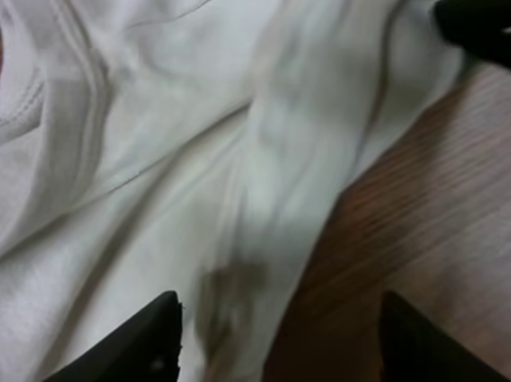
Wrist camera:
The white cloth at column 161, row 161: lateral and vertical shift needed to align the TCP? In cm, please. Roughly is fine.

4 cm to the left, then 3 cm up

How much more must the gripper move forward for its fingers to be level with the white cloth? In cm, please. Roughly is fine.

3 cm

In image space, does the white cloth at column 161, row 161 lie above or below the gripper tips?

above

